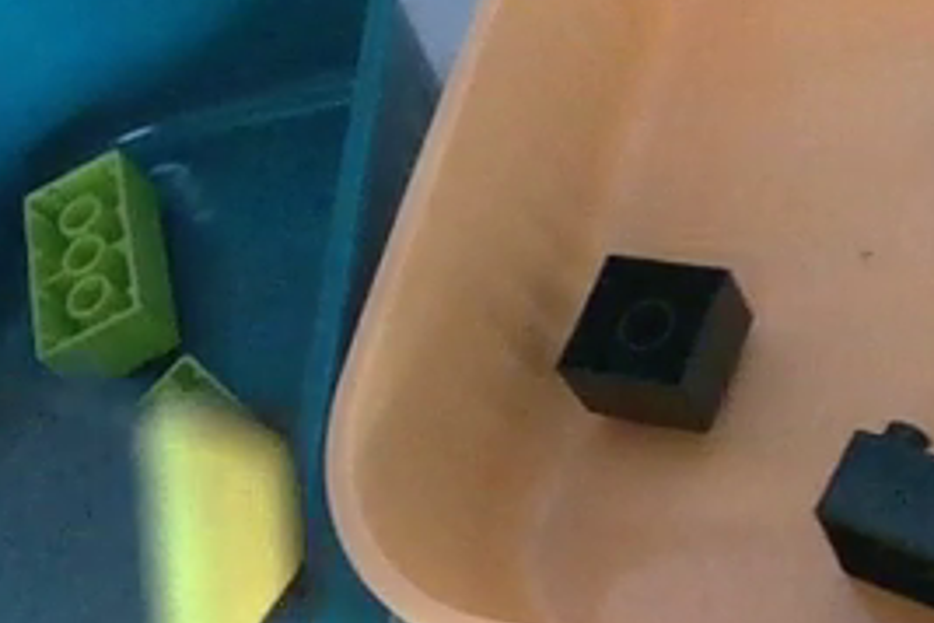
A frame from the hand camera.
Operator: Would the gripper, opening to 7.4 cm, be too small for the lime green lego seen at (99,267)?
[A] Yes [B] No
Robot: B
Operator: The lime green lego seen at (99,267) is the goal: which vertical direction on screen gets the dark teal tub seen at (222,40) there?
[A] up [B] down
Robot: B
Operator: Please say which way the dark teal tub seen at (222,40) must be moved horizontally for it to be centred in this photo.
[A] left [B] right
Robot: B
